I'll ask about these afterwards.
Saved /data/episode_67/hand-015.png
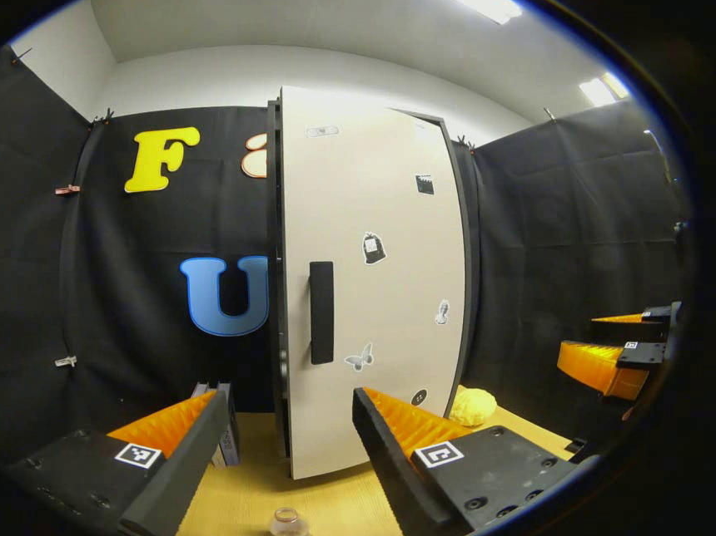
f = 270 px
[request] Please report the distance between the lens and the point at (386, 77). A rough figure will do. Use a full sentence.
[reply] The camera is separated from the point at (386, 77) by 1.13 m.
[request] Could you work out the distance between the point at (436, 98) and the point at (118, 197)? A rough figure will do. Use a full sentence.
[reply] Between the point at (436, 98) and the point at (118, 197), the distance is 1.68 m.
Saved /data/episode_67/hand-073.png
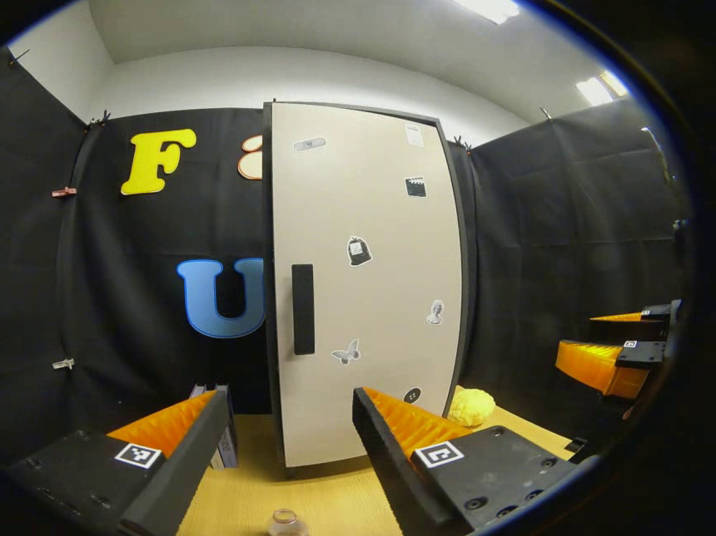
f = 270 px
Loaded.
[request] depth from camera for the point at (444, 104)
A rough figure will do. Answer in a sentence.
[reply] The camera's distance to the point at (444, 104) comes out to 1.25 m.
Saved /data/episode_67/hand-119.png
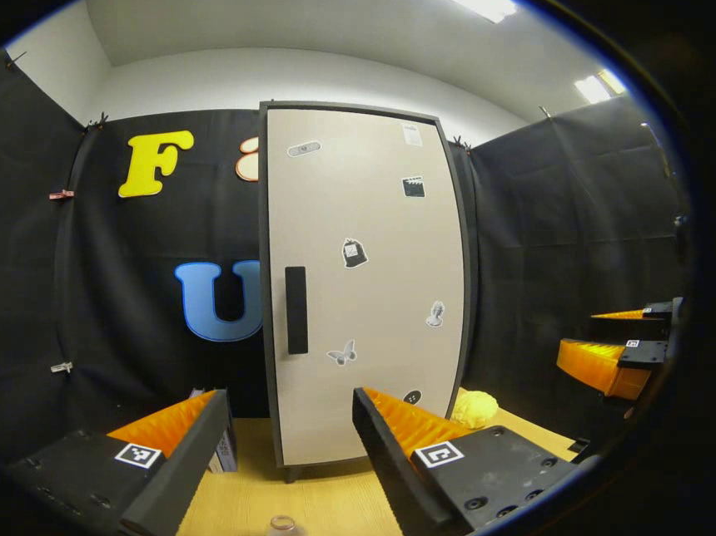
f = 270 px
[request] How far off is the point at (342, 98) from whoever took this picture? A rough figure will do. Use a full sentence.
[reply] Along the camera's viewing axis, the point at (342, 98) is 1.06 m out.
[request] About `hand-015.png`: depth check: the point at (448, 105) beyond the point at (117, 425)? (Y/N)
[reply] Y
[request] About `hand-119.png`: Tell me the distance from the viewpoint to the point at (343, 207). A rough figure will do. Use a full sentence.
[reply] In camera coordinates, the point at (343, 207) has a depth of 0.44 m.
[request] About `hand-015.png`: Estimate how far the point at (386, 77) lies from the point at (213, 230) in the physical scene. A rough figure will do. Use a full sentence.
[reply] The distance separating the point at (213, 230) and the point at (386, 77) is roughly 1.32 m.
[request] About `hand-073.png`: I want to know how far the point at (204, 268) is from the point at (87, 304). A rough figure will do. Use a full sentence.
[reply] A straight line from the point at (204, 268) to the point at (87, 304) would be 0.48 m long.
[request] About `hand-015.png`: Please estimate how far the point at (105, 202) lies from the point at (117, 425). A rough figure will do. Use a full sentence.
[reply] Measured point to point, the point at (105, 202) and the point at (117, 425) are 1.03 m apart.
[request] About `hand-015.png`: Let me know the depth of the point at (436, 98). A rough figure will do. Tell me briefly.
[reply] The depth at the point at (436, 98) is 1.21 m.
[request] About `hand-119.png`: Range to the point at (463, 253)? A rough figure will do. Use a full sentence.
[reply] From the lens, the point at (463, 253) is about 0.52 m away.
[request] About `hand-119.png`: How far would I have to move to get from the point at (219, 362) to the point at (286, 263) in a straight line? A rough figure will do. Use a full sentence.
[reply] The direct distance between the point at (219, 362) and the point at (286, 263) works out to 0.63 m.
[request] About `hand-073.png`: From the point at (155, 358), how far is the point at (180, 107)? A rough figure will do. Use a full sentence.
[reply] The 3D distance between the point at (155, 358) and the point at (180, 107) comes to 1.16 m.
